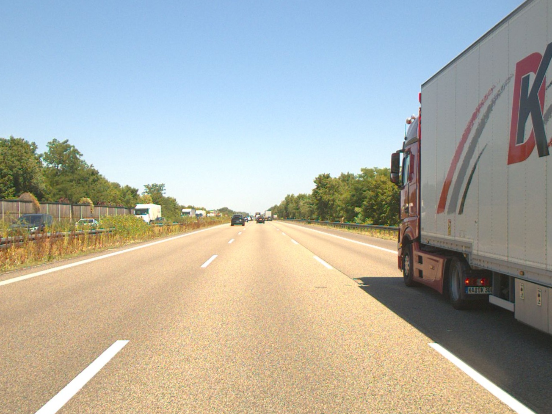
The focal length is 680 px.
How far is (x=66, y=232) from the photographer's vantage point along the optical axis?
91.2 ft

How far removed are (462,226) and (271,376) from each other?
5749 millimetres

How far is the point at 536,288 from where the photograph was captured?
873 cm

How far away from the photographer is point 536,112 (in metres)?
8.03

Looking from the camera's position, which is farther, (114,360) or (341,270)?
(341,270)

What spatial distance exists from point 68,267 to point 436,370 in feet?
45.2

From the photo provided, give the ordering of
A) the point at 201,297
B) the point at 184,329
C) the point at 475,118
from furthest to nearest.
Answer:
the point at 201,297 → the point at 475,118 → the point at 184,329

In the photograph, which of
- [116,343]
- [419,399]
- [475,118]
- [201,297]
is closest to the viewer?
[419,399]

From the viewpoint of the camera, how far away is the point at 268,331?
8840mm

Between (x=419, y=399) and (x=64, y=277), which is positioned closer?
(x=419, y=399)

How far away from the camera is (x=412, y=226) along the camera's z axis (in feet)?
49.8

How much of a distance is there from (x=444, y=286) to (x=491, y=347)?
15.1 feet

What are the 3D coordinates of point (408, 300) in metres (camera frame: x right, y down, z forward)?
(2.36, 1.58, 12.14)

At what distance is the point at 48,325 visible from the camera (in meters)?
8.99

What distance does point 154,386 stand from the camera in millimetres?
5894

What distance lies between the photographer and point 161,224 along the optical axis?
177 feet

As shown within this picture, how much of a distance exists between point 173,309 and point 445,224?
195 inches

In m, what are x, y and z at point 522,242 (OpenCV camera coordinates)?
(3.07, 0.42, 8.50)

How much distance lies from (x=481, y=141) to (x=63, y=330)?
20.9 feet

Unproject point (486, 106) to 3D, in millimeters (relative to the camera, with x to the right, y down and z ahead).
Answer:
(3032, -1377, 9853)

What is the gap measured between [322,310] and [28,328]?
445 centimetres

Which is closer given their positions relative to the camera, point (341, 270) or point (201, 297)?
point (201, 297)

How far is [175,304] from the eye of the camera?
11.2m
